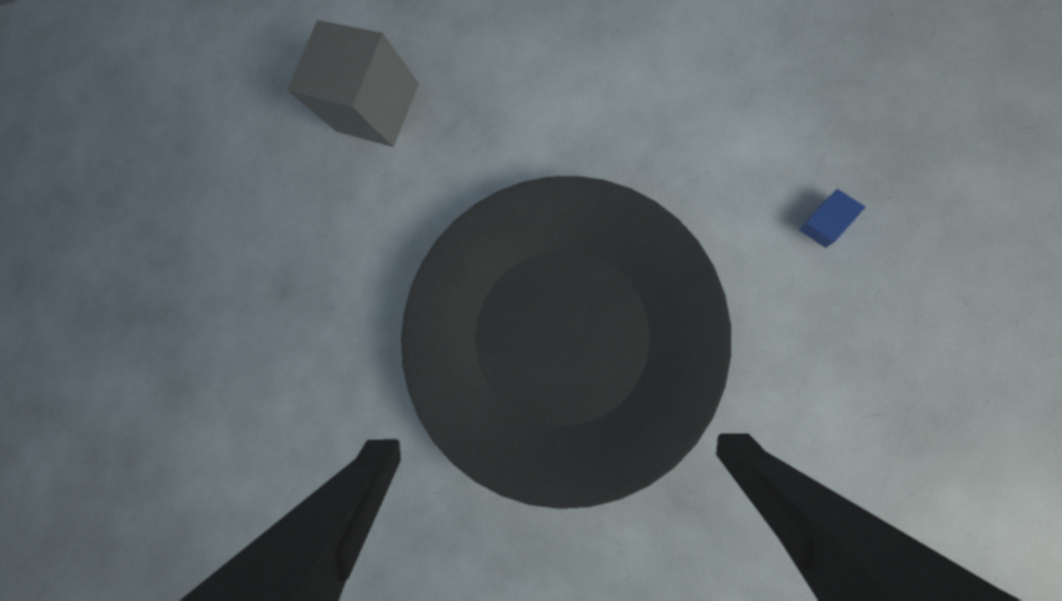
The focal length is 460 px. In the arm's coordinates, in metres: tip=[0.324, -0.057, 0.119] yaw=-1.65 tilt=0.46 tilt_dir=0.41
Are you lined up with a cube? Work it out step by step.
Cube: pixel (355, 82)
Spot straight below the gripper: (594, 412)
Offset right in the image ≈ -0.126 m
Offset up in the image ≈ 0.188 m
Image right, in the arm's axes = (cos(yaw), sin(yaw)) = (cos(-1.65), sin(-1.65)) = (-0.079, -0.997)
Image up, in the arm's axes = (-sin(yaw), cos(yaw)) = (0.997, -0.079)
Move = offset right · image right + offset up · image up = -0.126 · (-0.079, -0.997) + 0.188 · (0.997, -0.079) = (0.197, 0.111) m
Goal = tip + move = (0.324, -0.057) + (0.197, 0.111) = (0.521, 0.054) m
Distance to move = √(0.197² + 0.111²) = 0.226 m
Lined up (within 0.02 m)? 0.226 ≥ 0.02, so no
